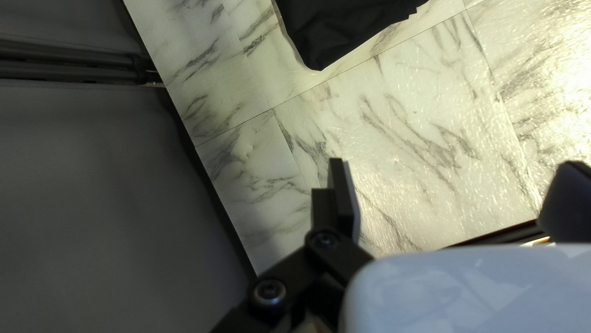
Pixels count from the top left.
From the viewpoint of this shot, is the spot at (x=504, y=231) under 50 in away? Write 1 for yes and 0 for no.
1

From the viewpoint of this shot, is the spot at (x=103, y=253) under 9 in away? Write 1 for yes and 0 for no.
0

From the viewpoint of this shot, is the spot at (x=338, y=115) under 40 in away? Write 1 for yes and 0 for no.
1

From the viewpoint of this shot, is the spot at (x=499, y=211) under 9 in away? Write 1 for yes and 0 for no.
0

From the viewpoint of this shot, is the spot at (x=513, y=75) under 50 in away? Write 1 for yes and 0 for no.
1

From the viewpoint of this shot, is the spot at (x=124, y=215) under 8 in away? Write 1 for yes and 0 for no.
0

